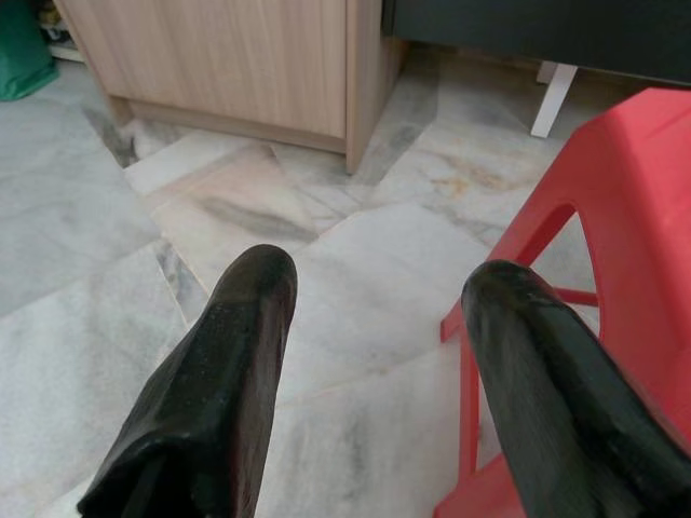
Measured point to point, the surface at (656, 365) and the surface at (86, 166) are 102 cm apart.
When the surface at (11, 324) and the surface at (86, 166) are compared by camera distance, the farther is the surface at (86, 166).
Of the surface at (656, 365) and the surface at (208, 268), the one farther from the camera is the surface at (208, 268).
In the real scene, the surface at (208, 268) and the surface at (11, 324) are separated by 32 cm, point to point.
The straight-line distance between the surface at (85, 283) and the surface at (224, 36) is 49 cm.
